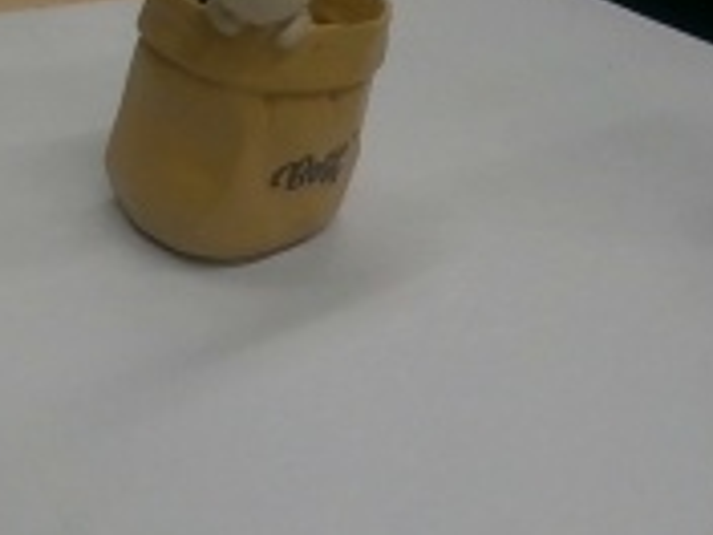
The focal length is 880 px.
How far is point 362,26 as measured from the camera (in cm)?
26.4

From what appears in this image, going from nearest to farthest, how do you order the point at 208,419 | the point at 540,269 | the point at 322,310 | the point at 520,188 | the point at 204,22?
the point at 208,419
the point at 204,22
the point at 322,310
the point at 540,269
the point at 520,188

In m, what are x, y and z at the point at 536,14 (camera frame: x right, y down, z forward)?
(0.113, -0.161, 0.597)

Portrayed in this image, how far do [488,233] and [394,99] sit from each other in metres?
0.12

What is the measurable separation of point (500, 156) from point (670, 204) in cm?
7.4

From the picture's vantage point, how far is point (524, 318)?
0.980 feet

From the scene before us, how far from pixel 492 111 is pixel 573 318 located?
0.552ft

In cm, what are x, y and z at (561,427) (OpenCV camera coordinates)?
(5.7, 4.6, 25.7)

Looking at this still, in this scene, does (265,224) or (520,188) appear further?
(520,188)

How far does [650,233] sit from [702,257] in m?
0.02

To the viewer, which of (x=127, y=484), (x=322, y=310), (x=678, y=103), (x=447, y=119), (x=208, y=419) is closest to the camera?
(x=127, y=484)

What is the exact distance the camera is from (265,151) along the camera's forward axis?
0.860 feet

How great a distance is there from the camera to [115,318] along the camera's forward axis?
24.8 cm

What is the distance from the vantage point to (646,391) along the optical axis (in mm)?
282

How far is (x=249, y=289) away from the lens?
10.87 inches

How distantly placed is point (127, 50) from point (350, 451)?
0.26m

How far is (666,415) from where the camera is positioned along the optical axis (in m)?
0.27

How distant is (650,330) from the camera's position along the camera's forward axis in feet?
1.02

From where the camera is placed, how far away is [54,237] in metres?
0.28

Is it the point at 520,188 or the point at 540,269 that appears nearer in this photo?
the point at 540,269

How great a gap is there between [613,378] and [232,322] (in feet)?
0.39

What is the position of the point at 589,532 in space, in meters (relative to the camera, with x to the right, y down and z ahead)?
(0.057, 0.066, 0.224)

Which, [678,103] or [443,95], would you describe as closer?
[443,95]
